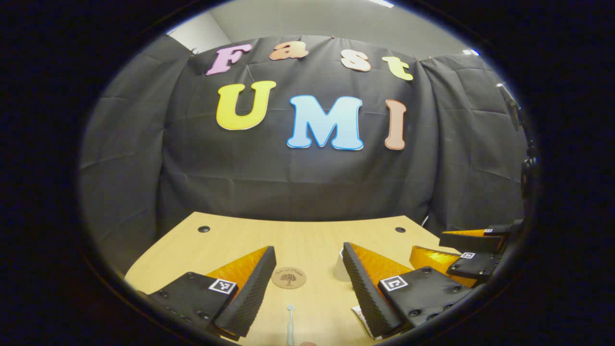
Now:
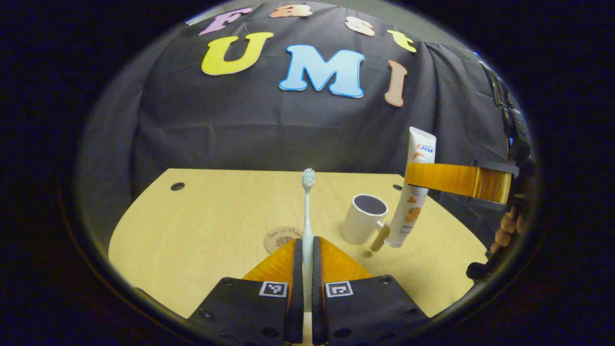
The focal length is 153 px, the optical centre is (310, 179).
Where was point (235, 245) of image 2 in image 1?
hidden
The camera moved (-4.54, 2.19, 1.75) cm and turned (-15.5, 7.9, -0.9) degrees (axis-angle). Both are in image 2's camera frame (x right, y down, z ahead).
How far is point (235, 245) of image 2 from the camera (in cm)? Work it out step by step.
In image 1: hidden, so can't triangulate
Depth ≈ 24.7 cm
